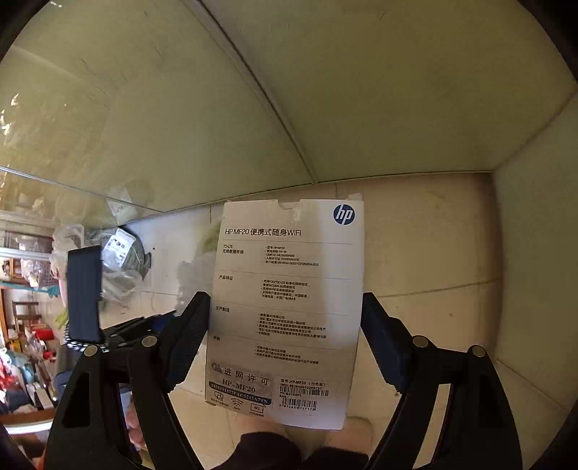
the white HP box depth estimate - 103 millimetres
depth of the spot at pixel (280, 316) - 100 millimetres
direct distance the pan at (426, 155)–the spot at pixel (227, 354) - Not in this picture
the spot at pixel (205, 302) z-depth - 111 millimetres
